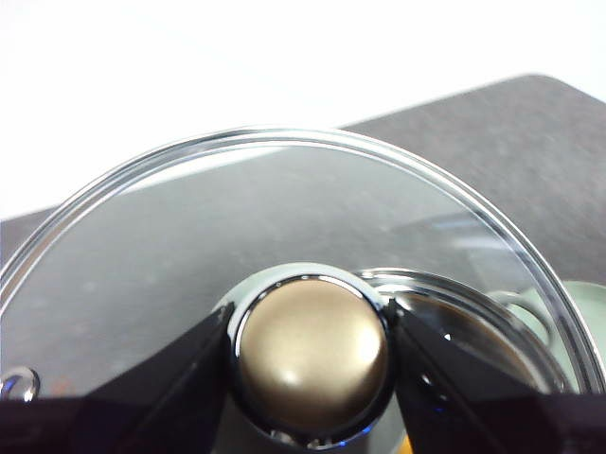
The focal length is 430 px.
Give me the range from the camera to the point at (44, 324). Answer in a sentence.
=> It's roughly 54 cm from the lens.
Straight-line distance, the point at (544, 97) to the point at (44, 324)? Tell me briefly.
=> 99 cm or so.
depth of the point at (147, 266)
Answer in a sentence.
=> I'd estimate 61 cm.
Check if the point at (418, 330) is closer to camera than the point at (14, 111).
=> Yes.
